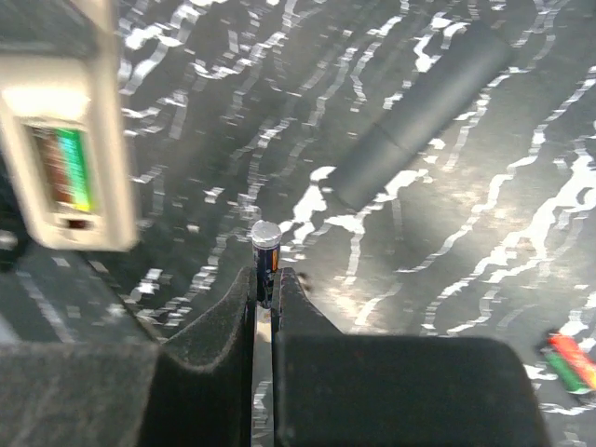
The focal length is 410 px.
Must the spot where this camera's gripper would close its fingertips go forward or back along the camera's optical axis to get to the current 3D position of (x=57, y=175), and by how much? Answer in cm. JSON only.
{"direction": "forward", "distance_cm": 2.3}

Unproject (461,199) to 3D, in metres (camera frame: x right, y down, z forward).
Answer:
(0.115, -0.017, 0.287)

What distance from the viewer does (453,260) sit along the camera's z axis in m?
0.290

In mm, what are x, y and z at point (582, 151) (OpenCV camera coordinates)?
(186, -47, 266)

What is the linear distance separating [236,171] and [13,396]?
312mm

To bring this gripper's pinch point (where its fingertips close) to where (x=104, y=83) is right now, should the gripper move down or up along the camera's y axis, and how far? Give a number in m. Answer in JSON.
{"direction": "up", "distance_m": 0.073}

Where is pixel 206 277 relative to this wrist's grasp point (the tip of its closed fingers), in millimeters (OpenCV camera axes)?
(-68, 28, 197)

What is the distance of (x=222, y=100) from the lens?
1.109ft

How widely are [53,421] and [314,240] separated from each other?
29.1 cm

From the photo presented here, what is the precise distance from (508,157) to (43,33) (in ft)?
0.894

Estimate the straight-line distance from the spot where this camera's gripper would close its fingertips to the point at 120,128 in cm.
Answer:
9.0

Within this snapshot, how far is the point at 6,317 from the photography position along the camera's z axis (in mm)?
414

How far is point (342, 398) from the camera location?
31 mm

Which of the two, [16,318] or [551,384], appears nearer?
[551,384]

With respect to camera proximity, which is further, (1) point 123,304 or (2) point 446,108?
(1) point 123,304

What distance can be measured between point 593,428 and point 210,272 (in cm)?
29.7

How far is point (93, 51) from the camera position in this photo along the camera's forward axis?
0.450 feet

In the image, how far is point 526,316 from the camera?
277mm

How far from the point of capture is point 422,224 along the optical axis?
11.62 inches

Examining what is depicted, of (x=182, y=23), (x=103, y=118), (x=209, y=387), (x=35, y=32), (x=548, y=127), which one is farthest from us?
(x=182, y=23)

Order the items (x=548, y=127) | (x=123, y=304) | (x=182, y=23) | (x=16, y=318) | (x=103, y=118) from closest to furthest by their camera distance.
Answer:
1. (x=103, y=118)
2. (x=548, y=127)
3. (x=182, y=23)
4. (x=123, y=304)
5. (x=16, y=318)

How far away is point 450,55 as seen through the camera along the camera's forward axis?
28.1 centimetres

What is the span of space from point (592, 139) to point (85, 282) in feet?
1.414

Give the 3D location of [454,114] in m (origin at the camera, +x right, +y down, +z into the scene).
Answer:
(0.108, -0.075, 0.281)

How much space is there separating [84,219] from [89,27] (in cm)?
9.0

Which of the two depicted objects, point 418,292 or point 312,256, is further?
point 312,256

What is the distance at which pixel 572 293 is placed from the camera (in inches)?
10.59
